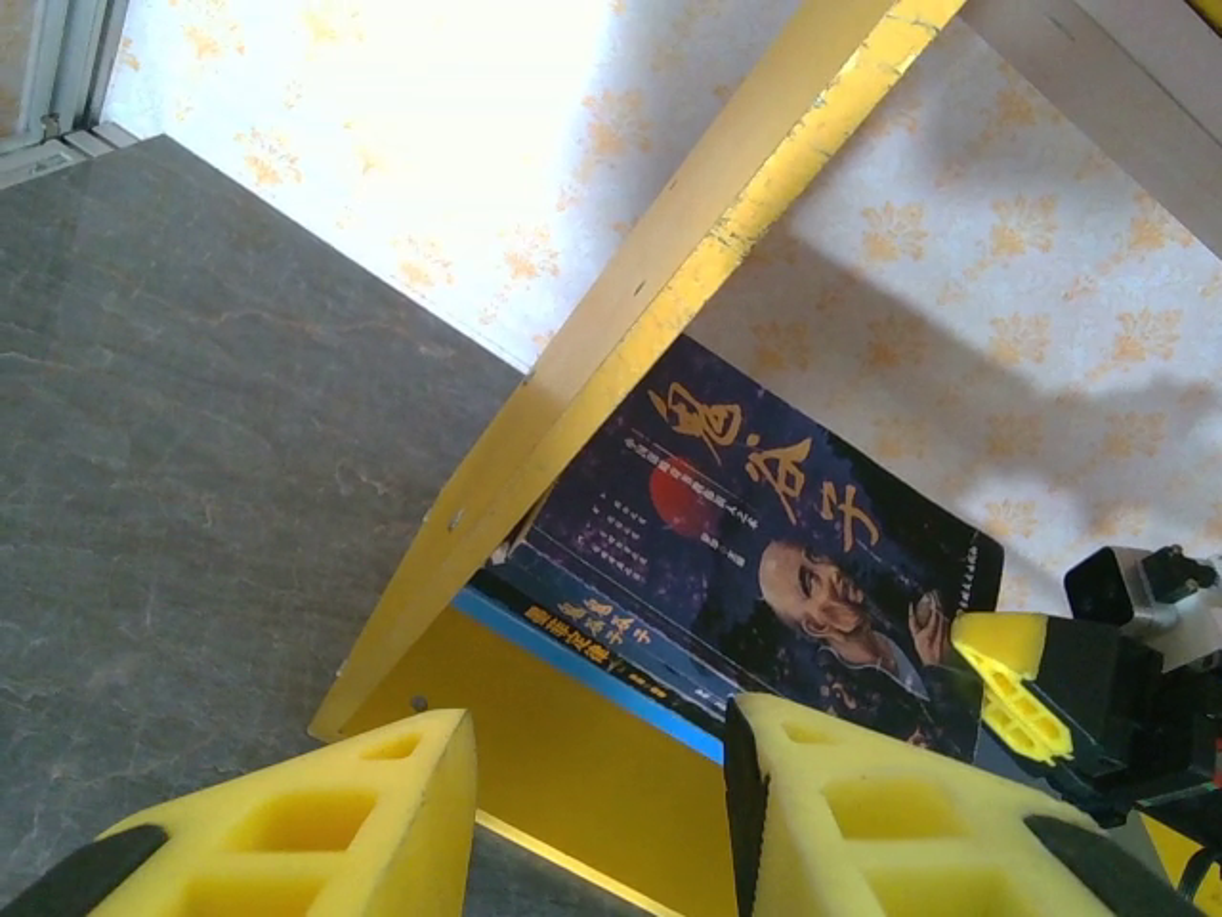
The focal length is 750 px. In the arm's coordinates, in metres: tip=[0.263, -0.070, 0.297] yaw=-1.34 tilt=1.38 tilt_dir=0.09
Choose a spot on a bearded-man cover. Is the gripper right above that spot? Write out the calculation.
Bearded-man cover: pixel (802, 554)
Spot straight below the gripper: below the picture
Offset right in the picture ~ 0.162 m
Offset up in the picture ~ 0.182 m
Picture right, in the arm's axes = (cos(yaw), sin(yaw)) = (cos(-1.34), sin(-1.34)) = (0.229, -0.973)
Picture up, in the arm's axes = (-sin(yaw), cos(yaw)) = (0.973, 0.229)
Move = offset right * picture right + offset up * picture up = 0.162 * (0.229, -0.973) + 0.182 * (0.973, 0.229) = (0.214, -0.116) m
New position = tip + move = (0.263, -0.070) + (0.214, -0.116) = (0.477, -0.186) m
Length of the move = sqrt(0.214**2 + (-0.116)**2) = 0.243 m
Lined up (within 0.02 m)? 0.243 >= 0.02, so no
